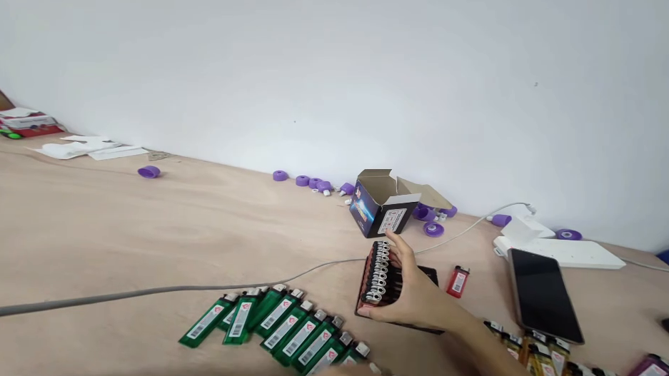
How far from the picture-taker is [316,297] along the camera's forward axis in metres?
0.320

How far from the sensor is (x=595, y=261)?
40.5cm

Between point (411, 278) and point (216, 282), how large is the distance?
28.6 cm

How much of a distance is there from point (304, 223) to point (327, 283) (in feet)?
0.556

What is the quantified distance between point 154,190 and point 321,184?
0.392 m

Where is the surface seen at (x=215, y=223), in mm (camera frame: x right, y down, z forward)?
(-234, 95, 445)

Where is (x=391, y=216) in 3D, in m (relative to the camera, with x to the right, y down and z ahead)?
(0.106, 0.070, 0.405)

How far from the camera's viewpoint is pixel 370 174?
462mm

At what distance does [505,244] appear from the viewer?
0.428 m

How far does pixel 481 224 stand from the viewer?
51.7cm

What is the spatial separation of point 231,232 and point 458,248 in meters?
0.455

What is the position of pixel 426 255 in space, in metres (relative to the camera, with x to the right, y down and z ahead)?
(0.181, 0.176, 0.417)

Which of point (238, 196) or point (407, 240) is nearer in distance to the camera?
point (407, 240)

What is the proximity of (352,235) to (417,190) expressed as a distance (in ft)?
0.619

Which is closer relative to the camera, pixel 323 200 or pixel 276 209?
pixel 276 209

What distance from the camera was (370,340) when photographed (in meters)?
0.281

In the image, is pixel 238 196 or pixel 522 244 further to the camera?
pixel 238 196

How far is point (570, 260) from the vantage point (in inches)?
15.77

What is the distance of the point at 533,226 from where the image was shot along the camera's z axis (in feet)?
1.320

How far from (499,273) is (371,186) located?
0.318 metres

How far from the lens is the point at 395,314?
0.819 ft
